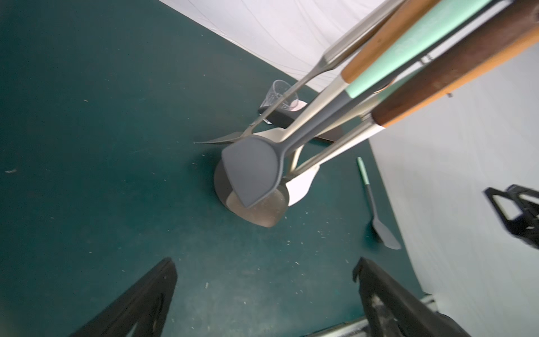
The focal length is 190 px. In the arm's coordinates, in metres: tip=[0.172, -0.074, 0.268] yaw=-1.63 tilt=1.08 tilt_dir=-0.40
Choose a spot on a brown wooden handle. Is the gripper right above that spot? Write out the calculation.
Brown wooden handle: pixel (485, 42)
Going straight down, the gripper lands at: (175, 274)
Error right in the picture ≈ 0.091 m
Error up in the picture ≈ 0.113 m
Picture right, in the arm's axes = (cos(yaw), sin(yaw)) = (cos(-1.63), sin(-1.63)) = (-0.059, -0.998)
Picture up, in the arm's axes = (-sin(yaw), cos(yaw)) = (0.998, -0.059)
Move = error right · picture right + error up · picture up = 0.091 · (-0.059, -0.998) + 0.113 · (0.998, -0.059) = (0.107, -0.097) m
Target = tip + move = (0.172, -0.074) + (0.107, -0.097) = (0.279, -0.171) m
Length of the move = √(0.107² + (-0.097)²) = 0.144 m
Lined up (within 0.02 m)? 0.144 ≥ 0.02, so no
